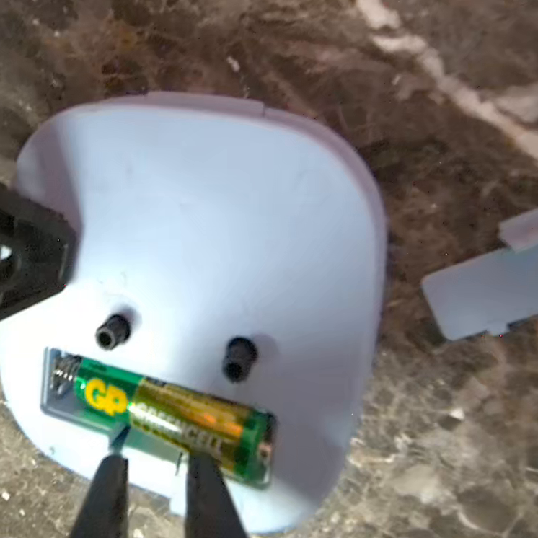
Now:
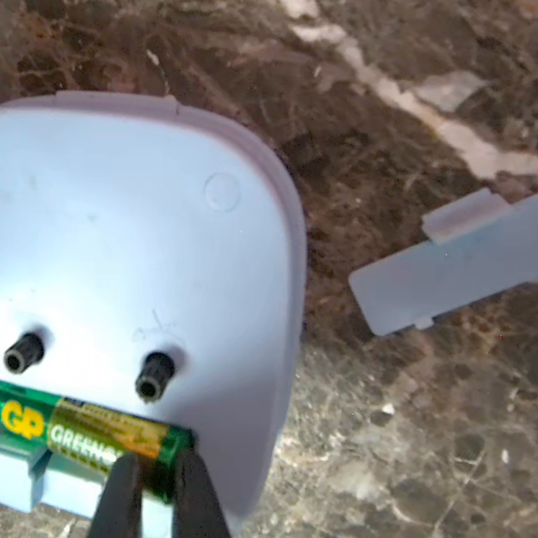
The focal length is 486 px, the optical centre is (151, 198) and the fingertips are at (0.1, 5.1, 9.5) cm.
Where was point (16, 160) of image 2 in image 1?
[114, 152]
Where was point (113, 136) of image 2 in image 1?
[207, 132]
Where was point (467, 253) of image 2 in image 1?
out of view
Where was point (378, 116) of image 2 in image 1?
[456, 124]
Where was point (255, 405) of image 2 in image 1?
[334, 396]
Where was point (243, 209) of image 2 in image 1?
[332, 204]
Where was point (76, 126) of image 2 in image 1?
[173, 122]
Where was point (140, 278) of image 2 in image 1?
[229, 264]
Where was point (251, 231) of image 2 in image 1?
[339, 225]
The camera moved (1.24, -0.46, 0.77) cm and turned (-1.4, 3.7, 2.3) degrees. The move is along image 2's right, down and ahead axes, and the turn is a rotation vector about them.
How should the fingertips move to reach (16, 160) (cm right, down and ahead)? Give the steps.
Same point in image 1: (114, 152)
Lens distortion: small
Corrected for the turn = (114, 152) rotated by (1.4, -3.7, -2.3) degrees = (80, 142)
Shift in x = 80 - 16 = 64 px
Pixels from centre = 80 - 151 = -71 px
Depth = (focal length · move right - pixels from centre · move ahead) / shift = (486 · 1.24 - (-71) · 0.77) / 64 = (602.64 - (-54.67)) / 64 = 657.31 / 64 = 10.3 cm
Right of the camera = (x - centre x) · depth / focal length = (16 - 151) · 10.3 / 486 = -2.9 cm
Down from the camera = (y - centre y) · depth / focal length = (160 - 198) · 10.3 / 486 = -0.8 cm
Offset = (right, down, depth) - fingertips = (-2.9, -0.8, 10.3) - (0.1, 5.1, 9.5) = (-3.0, -5.9, 0.8) cm
Between the fingers? no
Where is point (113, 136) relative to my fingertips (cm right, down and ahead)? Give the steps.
Same point in image 1: (207, 132)
Lens distortion: small
Corrected for the turn = (207, 132) rotated by (1.4, -3.7, -2.3) degrees = (173, 119)
Shift in x = 173 - 113 = 60 px
Pixels from centre = 173 - 151 = 22 px
Depth = (focal length · move right - pixels from centre · move ahead) / shift = (486 · 1.24 - 22 · 0.77) / 60 = (602.64 - 16.94) / 60 = 585.7 / 60 = 9.8 cm
Right of the camera = (x - centre x) · depth / focal length = (113 - 151) · 9.8 / 486 = -0.8 cm
Down from the camera = (y - centre y) · depth / focal length = (136 - 198) · 9.8 / 486 = -1.3 cm
Offset = (right, down, depth) - fingertips = (-0.8, -1.3, 9.8) - (0.1, 5.1, 9.5) = (-0.9, -6.4, 0.3) cm
Between the fingers? no
